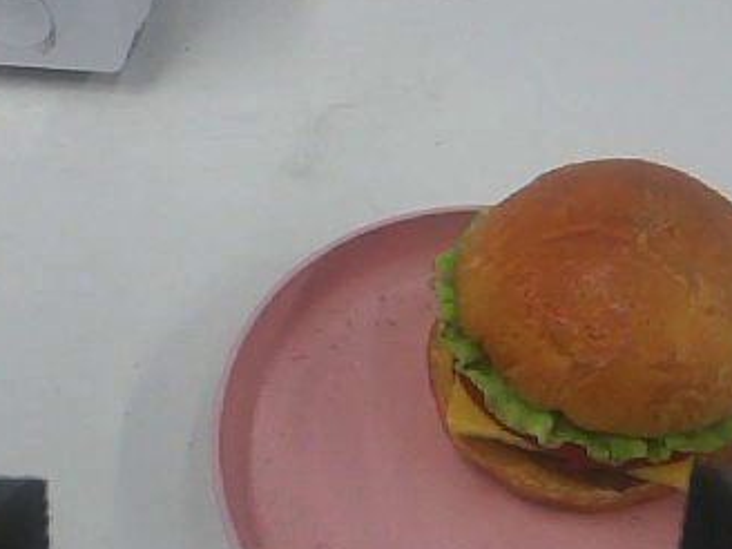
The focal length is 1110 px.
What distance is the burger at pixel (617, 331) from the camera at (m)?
The burger at pixel (617, 331) sits about 0.330 metres away.
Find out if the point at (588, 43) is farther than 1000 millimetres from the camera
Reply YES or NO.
NO
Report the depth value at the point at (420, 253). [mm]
It's 449 millimetres away.
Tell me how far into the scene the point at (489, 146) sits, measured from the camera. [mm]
Somewhere near 524 millimetres.
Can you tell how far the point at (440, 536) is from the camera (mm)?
Estimated at 382 millimetres.
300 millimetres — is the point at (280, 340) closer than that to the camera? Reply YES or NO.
NO
